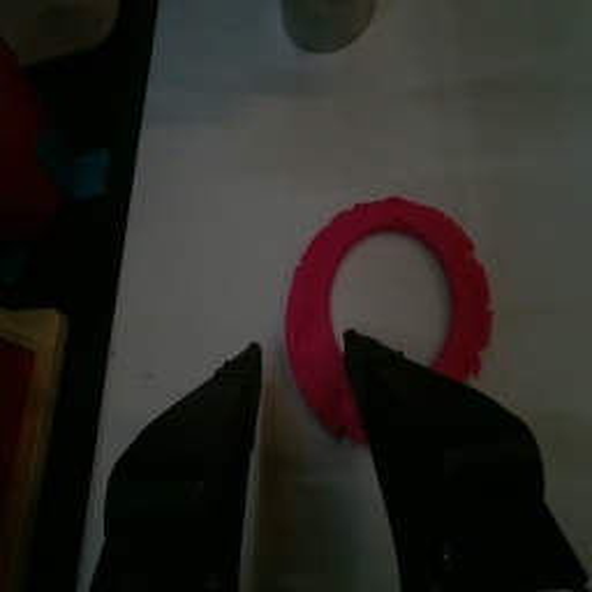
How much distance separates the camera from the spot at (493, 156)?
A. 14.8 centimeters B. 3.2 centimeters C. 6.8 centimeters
A. 14.8 centimeters

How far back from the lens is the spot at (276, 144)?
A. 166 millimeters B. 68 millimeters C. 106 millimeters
A. 166 millimeters

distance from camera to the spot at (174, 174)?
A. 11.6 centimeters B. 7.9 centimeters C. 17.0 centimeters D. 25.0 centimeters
C. 17.0 centimeters

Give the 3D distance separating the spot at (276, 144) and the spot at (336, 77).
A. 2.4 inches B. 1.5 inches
B. 1.5 inches

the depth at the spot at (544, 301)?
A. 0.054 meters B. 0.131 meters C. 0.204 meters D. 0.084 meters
B. 0.131 meters

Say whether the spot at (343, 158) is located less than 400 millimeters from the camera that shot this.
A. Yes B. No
A. Yes

